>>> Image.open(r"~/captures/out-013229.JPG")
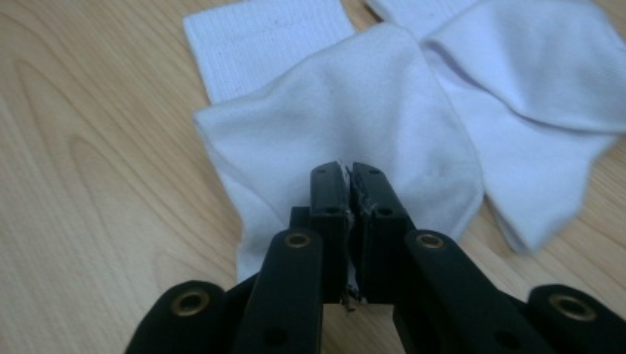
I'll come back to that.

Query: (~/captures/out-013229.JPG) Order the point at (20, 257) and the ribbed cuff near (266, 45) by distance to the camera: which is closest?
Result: the point at (20, 257)
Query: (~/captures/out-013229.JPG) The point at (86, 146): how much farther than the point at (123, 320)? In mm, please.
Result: ~23 millimetres
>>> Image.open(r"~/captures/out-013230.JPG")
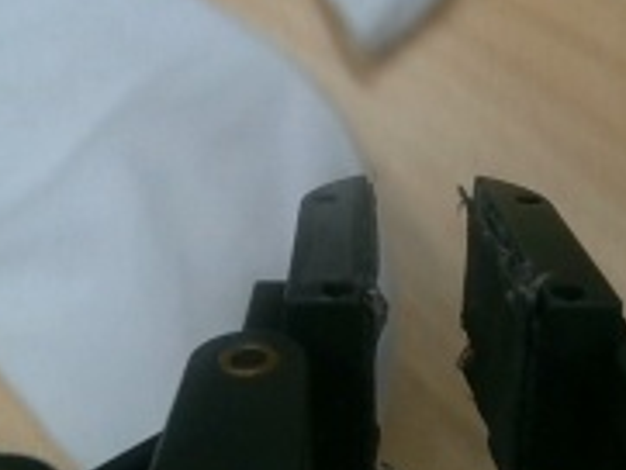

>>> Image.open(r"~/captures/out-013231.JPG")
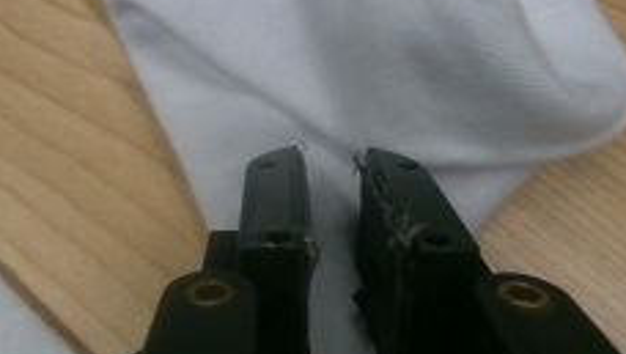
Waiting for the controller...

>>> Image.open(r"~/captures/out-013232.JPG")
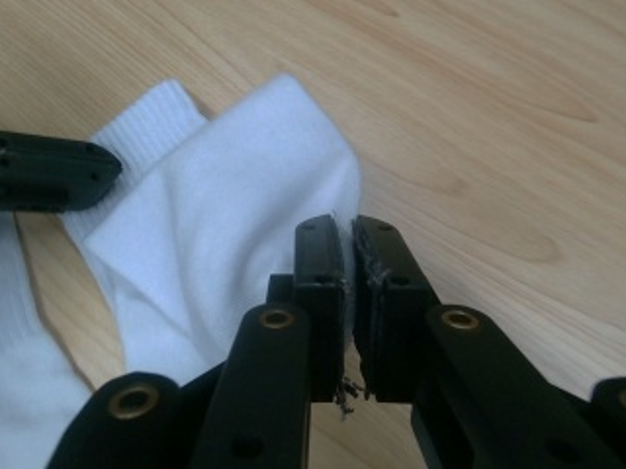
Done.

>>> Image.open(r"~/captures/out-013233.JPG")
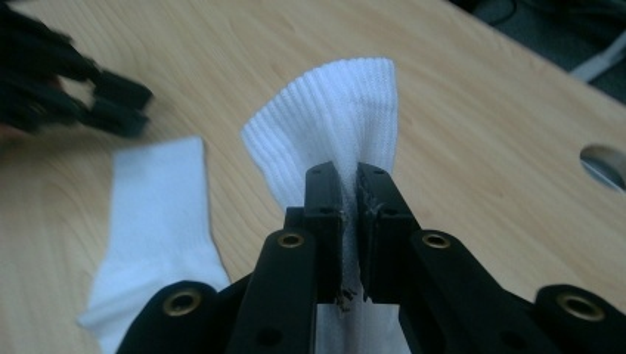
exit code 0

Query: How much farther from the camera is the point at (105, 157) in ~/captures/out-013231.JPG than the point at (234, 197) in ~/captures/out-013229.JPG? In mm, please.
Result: 24 millimetres
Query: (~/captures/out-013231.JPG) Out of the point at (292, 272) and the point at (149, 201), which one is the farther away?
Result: the point at (149, 201)
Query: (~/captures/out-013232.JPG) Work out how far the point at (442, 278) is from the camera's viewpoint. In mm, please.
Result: ~157 millimetres
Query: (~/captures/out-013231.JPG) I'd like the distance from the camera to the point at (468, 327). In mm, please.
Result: ~72 millimetres
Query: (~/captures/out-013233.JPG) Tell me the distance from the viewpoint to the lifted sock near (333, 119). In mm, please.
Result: ~94 millimetres
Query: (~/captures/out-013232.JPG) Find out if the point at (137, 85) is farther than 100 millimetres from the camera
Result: yes
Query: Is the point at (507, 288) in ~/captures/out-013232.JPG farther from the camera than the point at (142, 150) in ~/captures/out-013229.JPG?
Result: yes
